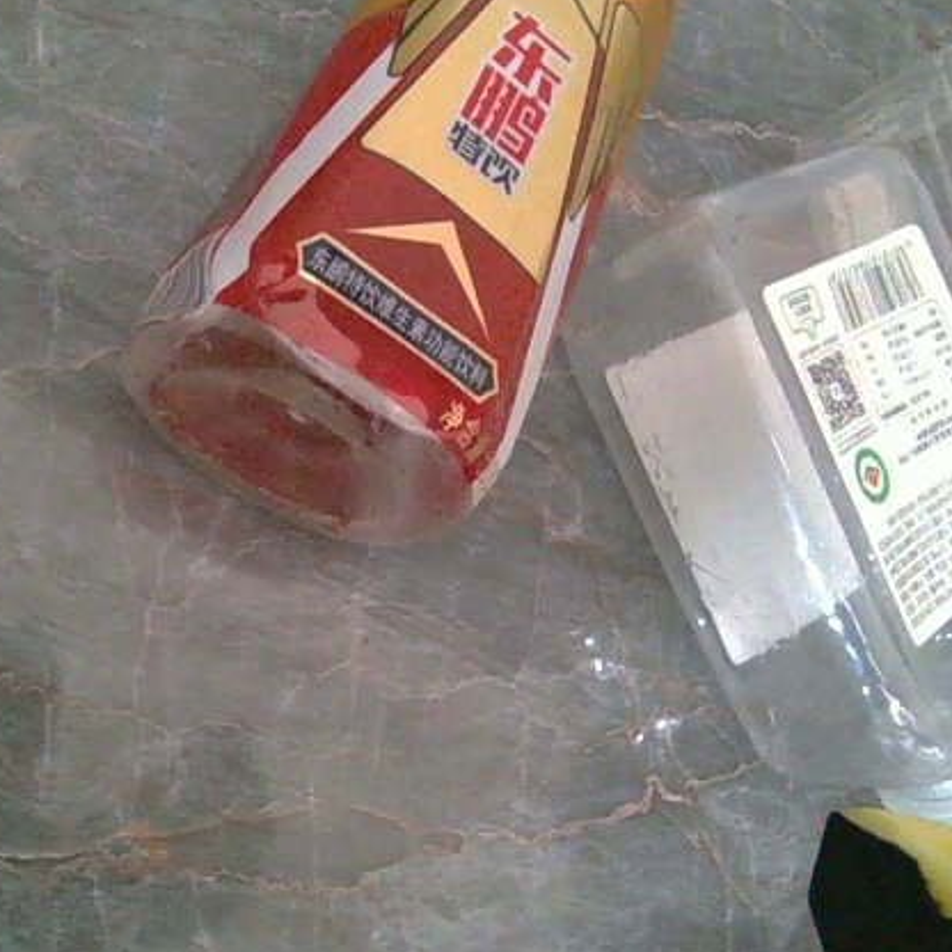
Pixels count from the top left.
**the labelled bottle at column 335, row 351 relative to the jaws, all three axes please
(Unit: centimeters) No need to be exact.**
1 centimeter left, then 4 centimeters up, then 6 centimeters forward.

